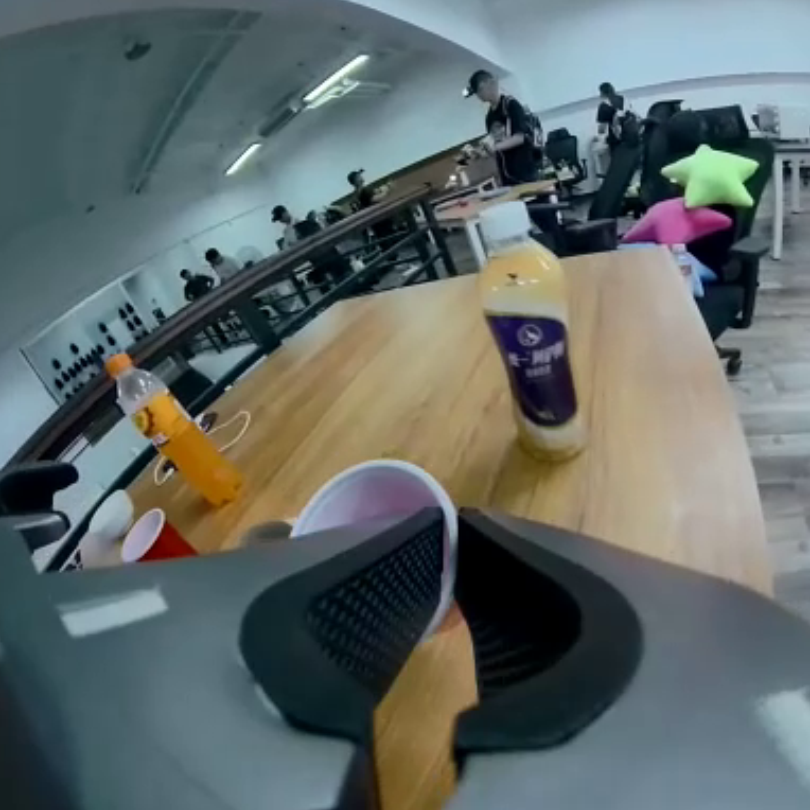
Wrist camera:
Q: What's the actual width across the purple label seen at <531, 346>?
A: That'd be about 47 mm.
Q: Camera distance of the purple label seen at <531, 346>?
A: Maybe 216 mm.
